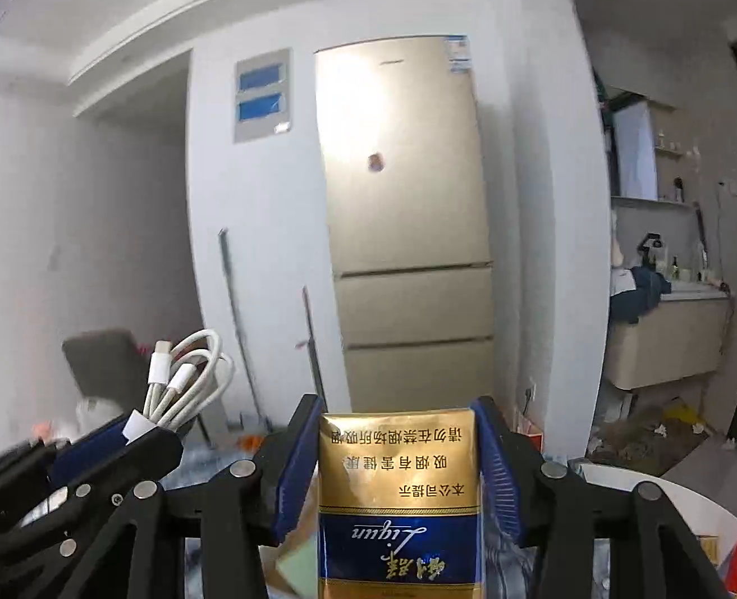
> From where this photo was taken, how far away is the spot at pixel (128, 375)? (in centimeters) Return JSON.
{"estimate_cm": 92.2}
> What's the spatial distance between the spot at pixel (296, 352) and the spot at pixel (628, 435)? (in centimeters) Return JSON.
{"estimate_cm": 188.7}
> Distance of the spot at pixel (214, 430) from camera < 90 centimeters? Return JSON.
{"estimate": false}
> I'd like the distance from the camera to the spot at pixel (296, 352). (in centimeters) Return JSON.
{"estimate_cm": 179.5}
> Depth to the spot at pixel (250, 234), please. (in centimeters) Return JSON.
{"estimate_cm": 169.6}
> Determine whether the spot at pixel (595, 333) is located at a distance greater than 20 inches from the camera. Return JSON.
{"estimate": true}
